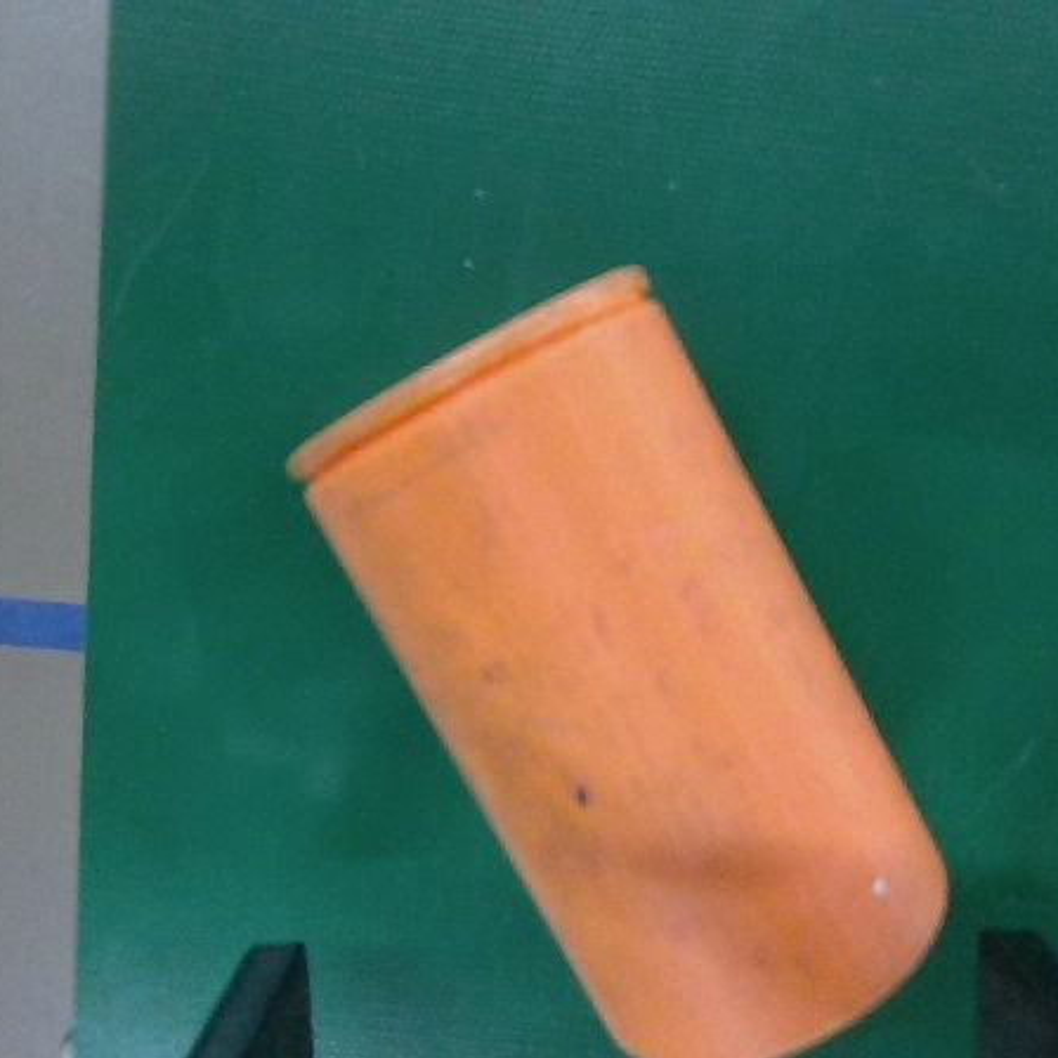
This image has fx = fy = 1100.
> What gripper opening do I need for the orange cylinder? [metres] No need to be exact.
0.05 m
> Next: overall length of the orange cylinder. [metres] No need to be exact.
0.09 m
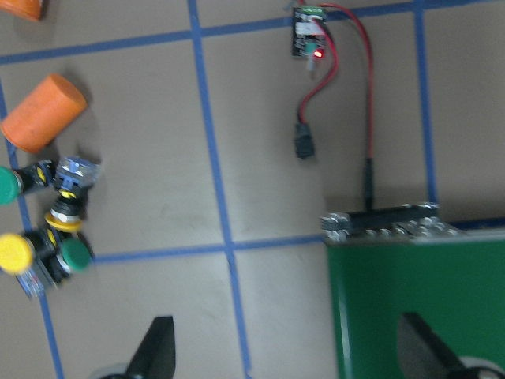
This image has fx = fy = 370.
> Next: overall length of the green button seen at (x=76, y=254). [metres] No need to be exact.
0.04 m
